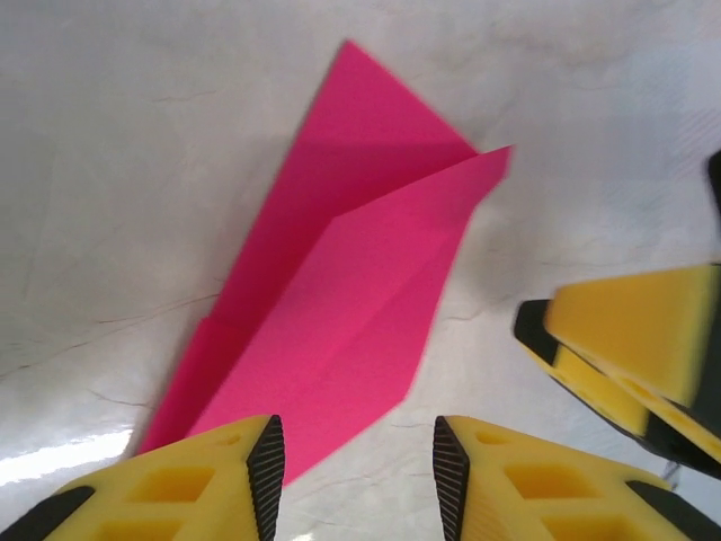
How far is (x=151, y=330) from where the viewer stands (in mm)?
117

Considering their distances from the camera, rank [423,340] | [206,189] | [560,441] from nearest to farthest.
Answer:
[206,189], [423,340], [560,441]

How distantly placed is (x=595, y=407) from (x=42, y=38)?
210 mm

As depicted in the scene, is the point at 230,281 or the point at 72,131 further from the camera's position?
the point at 230,281

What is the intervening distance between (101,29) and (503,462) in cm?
12.1

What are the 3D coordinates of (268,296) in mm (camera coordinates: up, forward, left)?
(-8, 137, 27)

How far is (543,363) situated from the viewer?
0.175 meters

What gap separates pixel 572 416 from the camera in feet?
1.037

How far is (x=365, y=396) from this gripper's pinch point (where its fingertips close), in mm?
79

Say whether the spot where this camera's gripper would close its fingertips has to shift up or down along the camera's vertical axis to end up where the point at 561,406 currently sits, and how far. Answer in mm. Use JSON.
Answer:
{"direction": "down", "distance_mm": 56}

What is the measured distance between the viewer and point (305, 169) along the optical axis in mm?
139

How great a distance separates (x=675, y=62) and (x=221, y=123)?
0.370m

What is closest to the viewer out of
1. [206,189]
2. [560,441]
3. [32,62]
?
[32,62]

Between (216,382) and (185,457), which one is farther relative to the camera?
(216,382)

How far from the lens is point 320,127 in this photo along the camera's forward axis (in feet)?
0.460

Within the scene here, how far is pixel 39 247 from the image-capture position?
99 mm

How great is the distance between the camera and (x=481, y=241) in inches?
8.17

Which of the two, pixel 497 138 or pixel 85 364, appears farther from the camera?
pixel 497 138

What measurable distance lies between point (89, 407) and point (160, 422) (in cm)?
1.9

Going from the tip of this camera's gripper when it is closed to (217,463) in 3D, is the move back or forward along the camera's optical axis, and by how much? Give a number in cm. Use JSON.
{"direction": "back", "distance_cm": 2.3}

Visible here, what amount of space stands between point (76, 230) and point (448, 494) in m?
0.099

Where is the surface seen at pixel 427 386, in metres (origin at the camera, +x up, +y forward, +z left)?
(-0.051, 0.199, -0.033)

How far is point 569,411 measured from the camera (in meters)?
0.310

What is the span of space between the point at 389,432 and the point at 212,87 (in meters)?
0.146

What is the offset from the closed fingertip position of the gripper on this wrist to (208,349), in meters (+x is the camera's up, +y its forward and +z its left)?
(0.013, 0.034, 0.043)

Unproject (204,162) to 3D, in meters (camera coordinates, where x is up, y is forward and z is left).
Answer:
(0.029, 0.119, 0.040)

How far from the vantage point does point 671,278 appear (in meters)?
0.109
